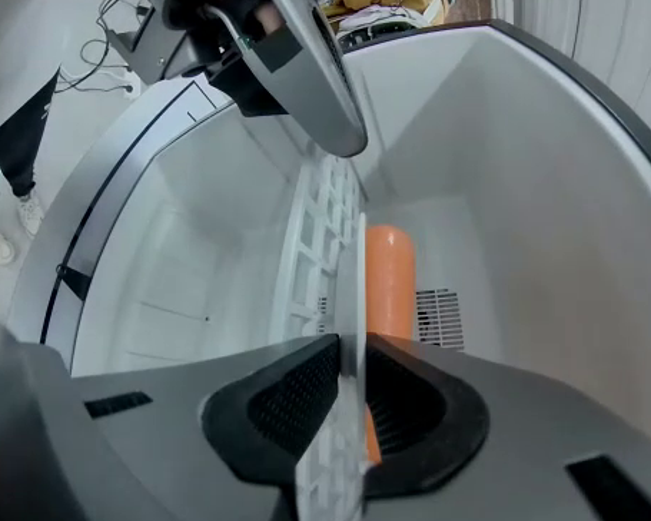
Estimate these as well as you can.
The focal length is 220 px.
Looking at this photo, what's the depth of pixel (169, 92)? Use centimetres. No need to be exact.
It's about 29 cm away.

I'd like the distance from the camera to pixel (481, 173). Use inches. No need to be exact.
It's roughly 7 in from the lens.

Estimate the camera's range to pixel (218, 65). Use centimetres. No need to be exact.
11 cm, roughly.

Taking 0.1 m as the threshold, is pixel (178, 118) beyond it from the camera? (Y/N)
Y

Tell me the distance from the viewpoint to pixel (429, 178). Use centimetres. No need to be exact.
I'd say 22 cm.

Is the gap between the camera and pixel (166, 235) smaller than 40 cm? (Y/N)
Y

